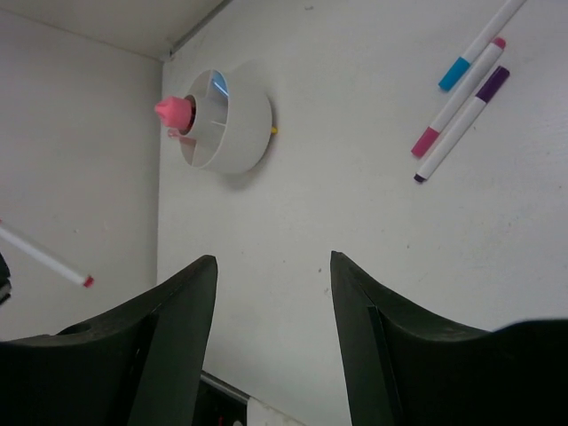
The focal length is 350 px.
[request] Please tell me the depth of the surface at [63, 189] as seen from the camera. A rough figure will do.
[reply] 0.77 meters
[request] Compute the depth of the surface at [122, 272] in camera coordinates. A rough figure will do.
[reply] 0.83 meters
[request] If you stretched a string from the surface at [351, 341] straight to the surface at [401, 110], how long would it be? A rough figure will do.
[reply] 0.34 meters
